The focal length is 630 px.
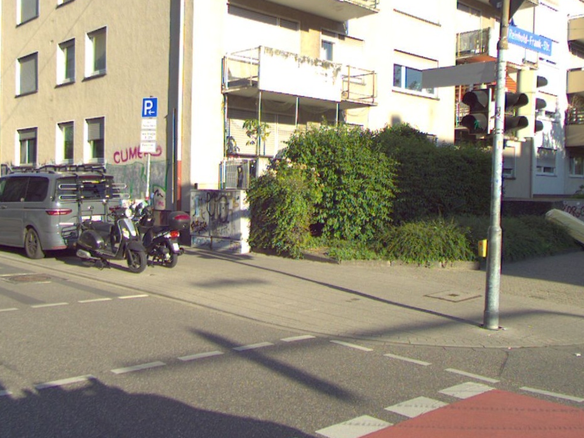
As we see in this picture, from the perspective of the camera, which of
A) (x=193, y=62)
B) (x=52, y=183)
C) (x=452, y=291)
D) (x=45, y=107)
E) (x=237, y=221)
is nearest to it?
(x=452, y=291)

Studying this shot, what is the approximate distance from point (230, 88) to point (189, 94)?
3.77 ft

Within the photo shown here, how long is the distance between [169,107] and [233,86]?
1895mm

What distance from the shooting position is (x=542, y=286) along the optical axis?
10.7m

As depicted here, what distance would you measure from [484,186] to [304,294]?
1010 centimetres

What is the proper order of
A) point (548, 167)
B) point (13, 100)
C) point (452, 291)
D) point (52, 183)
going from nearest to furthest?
point (452, 291)
point (52, 183)
point (13, 100)
point (548, 167)

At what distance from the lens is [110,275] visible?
35.3 ft

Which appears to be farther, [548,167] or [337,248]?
[548,167]

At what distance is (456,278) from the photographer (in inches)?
449

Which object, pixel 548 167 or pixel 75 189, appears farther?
pixel 548 167

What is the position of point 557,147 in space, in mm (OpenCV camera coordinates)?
(13473, -3570, 33834)

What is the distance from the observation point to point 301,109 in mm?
19034

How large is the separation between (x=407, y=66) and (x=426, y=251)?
15.4 m

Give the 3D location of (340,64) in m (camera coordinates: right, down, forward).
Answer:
(1.35, -4.21, 17.79)

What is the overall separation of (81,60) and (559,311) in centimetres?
1662

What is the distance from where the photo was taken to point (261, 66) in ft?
51.4

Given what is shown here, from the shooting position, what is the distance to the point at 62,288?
30.7 feet

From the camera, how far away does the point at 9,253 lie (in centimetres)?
1402

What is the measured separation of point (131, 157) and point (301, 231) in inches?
268

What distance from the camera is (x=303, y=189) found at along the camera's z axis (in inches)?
540

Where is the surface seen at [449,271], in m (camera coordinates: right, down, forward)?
(2.90, 0.93, 12.16)

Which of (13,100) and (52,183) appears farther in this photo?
(13,100)

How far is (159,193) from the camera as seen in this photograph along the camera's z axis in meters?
17.2
